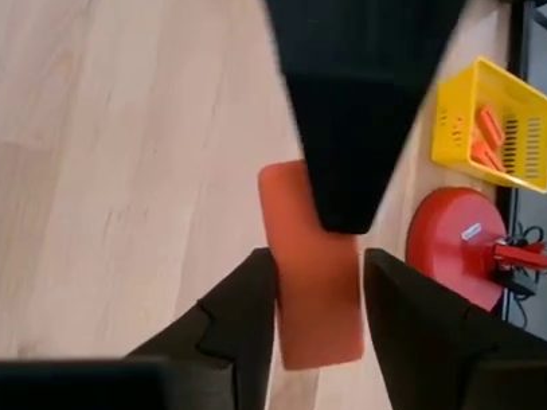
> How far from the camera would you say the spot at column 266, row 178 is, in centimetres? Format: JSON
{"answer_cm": 9.8}
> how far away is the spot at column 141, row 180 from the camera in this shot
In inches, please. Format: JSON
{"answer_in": 12.1}
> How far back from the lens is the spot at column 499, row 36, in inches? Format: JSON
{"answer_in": 21.3}
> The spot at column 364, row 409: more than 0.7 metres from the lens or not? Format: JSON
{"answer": false}
